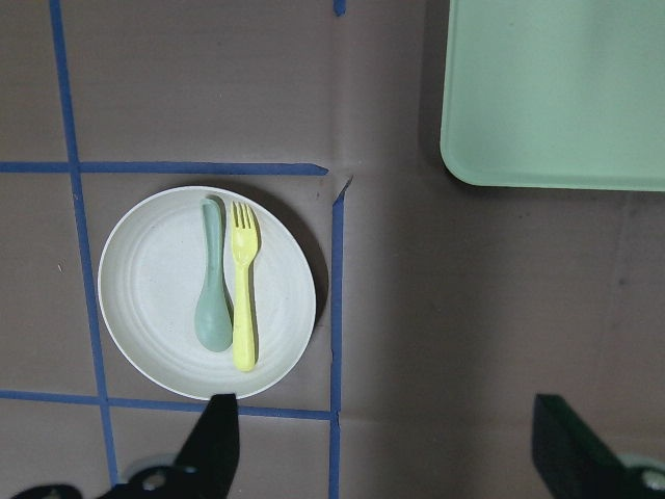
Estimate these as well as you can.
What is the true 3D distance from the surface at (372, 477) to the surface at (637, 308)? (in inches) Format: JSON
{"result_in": 11.9}
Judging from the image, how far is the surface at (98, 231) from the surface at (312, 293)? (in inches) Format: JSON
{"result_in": 8.4}
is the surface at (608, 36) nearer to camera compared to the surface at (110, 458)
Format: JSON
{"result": true}
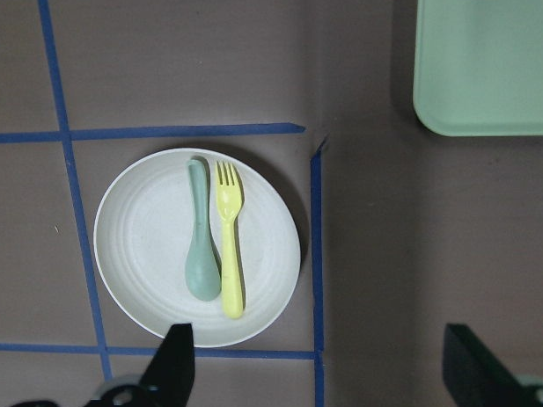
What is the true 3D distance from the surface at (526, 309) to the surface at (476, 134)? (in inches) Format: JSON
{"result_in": 7.5}
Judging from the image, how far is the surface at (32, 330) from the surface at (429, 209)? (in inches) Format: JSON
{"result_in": 18.0}
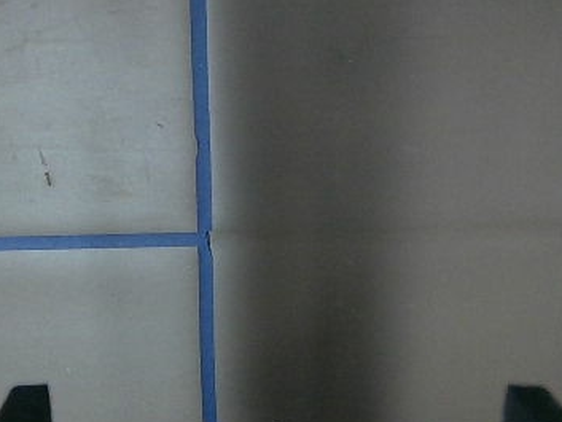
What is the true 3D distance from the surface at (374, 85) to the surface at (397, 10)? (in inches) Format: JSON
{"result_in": 1.9}
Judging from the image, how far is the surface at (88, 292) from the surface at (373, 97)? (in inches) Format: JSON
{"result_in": 9.2}
